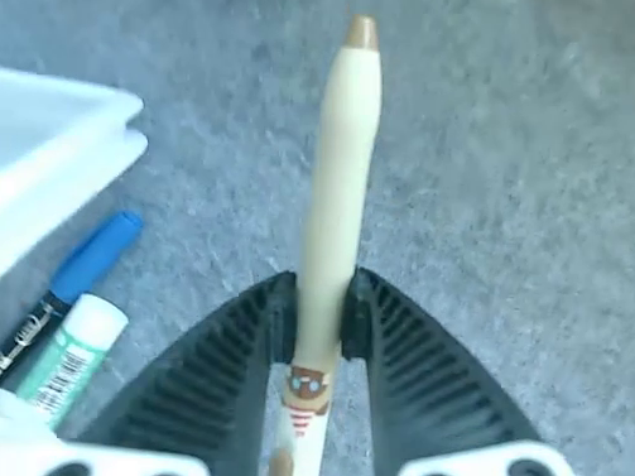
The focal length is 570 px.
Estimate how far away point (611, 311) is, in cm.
24.6
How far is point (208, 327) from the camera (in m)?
0.106
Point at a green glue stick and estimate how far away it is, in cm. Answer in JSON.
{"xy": [85, 336], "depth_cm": 21.1}
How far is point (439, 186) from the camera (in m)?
0.246
